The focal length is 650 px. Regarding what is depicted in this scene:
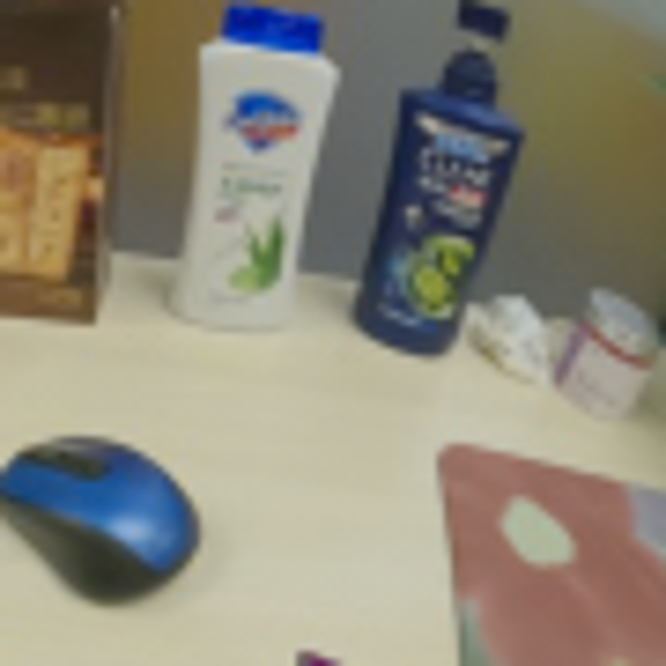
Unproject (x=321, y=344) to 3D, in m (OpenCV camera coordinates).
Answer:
(-0.007, 0.007, 0.432)

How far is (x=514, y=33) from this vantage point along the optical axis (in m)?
0.525

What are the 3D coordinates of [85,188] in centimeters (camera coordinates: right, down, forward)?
(-13.4, -8.4, 34.0)

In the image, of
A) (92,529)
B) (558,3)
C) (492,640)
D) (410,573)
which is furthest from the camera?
(558,3)

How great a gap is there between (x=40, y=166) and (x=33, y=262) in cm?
6.2

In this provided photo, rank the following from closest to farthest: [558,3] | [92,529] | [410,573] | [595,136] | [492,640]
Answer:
[92,529] → [492,640] → [410,573] → [558,3] → [595,136]

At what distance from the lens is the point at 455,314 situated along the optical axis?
0.437m

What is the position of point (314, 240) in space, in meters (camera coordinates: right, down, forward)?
(-0.015, -0.088, 0.615)

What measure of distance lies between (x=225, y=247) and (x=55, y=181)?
10.7cm

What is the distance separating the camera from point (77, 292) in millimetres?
372

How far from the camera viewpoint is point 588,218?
2.065 feet

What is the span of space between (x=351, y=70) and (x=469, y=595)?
1.401ft

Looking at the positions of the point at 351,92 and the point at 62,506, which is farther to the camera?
the point at 351,92

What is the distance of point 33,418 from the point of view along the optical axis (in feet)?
0.992

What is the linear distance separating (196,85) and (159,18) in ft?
0.219

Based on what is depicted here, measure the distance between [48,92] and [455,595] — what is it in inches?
12.70

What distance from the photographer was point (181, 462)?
0.998ft

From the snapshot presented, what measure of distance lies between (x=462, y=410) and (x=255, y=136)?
0.207m

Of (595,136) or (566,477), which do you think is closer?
(566,477)

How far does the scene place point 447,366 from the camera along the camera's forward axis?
45.2 cm

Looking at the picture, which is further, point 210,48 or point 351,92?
point 351,92

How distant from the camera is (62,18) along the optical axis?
11.31 inches

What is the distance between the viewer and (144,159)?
1.797 feet
